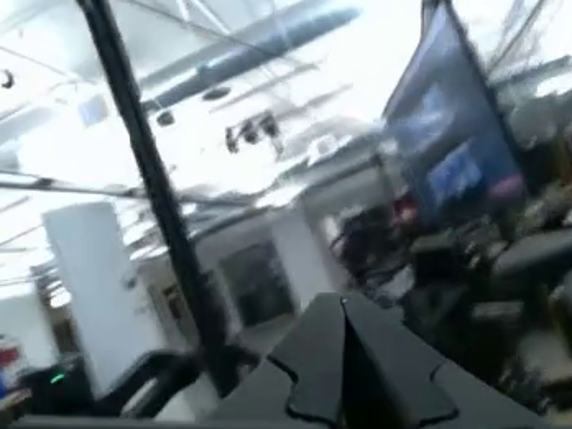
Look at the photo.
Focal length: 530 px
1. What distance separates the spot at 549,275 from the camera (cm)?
116.9 cm
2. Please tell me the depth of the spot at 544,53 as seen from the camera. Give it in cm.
452.8 cm
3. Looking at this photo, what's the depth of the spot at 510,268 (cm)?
118.5 cm
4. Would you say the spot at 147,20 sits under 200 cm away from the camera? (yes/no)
no
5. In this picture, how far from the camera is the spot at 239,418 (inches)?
2.3 in
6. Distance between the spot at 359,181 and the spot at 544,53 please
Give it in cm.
190.1 cm
